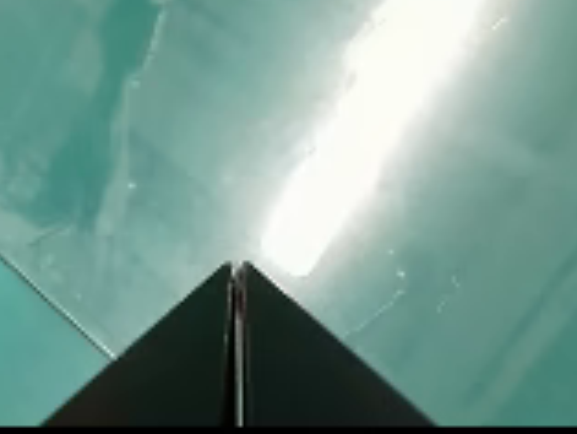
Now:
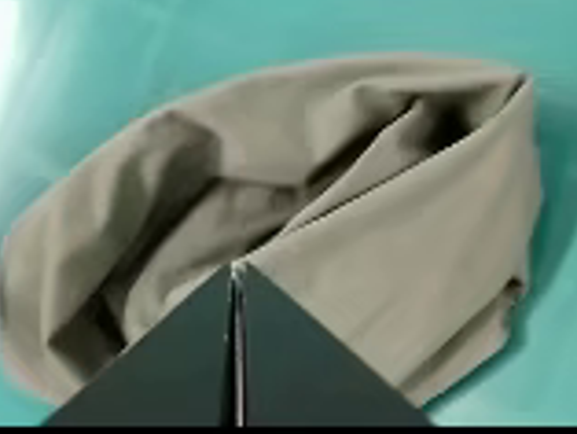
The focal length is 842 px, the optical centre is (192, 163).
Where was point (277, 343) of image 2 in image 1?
on the gripper
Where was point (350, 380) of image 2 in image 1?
on the gripper
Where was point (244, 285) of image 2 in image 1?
on the gripper
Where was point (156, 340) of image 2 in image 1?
on the gripper
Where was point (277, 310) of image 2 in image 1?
on the gripper
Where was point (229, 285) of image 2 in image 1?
on the gripper
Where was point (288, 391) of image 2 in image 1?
on the gripper
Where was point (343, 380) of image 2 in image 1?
on the gripper
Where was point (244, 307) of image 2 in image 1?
on the gripper
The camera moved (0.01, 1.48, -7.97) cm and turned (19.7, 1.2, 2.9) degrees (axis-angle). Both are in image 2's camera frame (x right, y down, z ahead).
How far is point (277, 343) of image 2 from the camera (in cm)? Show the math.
Same point in image 1: it moves with the camera, so can't triangulate
Depth ≈ 13.0 cm
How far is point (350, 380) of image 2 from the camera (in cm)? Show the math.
Same point in image 1: it moves with the camera, so can't triangulate
Depth ≈ 11.8 cm
